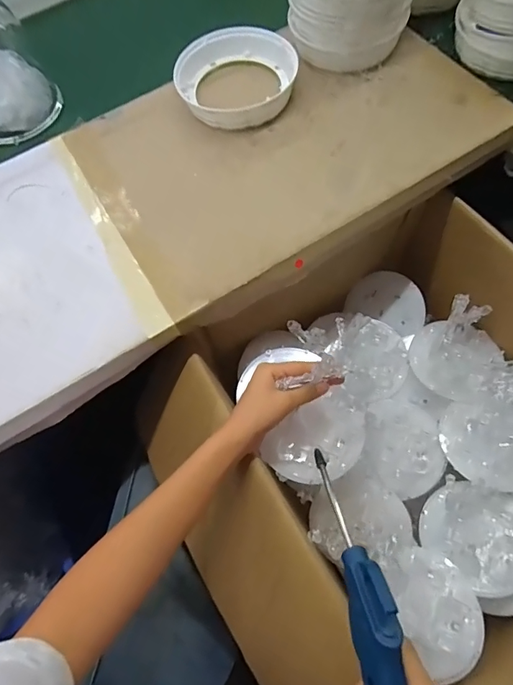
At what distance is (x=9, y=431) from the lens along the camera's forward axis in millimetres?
435

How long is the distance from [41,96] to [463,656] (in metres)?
0.848

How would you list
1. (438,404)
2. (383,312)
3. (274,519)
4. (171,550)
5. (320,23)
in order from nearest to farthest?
(171,550)
(274,519)
(320,23)
(438,404)
(383,312)

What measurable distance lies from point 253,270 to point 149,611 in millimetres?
423

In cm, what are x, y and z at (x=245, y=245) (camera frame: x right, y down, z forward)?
(-1.3, -10.7, 48.7)

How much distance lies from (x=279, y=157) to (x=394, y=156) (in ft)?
0.444

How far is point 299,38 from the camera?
23.17 inches

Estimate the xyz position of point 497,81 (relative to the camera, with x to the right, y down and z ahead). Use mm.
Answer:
(304, -328, 554)

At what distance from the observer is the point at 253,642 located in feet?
1.555

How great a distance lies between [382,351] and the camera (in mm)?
650

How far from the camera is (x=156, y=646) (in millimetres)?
513

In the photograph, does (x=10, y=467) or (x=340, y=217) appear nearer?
(x=340, y=217)

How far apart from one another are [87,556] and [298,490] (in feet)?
0.982

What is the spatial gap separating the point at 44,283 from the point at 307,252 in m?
0.296

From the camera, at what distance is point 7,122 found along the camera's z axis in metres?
0.580

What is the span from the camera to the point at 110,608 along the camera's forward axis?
1.138 ft

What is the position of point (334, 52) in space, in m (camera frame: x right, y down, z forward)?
(0.100, -0.371, 0.563)

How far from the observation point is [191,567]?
1.833ft

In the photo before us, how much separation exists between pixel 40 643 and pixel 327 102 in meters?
0.629

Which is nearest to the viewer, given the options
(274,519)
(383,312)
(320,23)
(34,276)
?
(274,519)

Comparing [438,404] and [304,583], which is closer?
[304,583]

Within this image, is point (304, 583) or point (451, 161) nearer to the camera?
point (304, 583)

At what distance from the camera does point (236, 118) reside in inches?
21.35
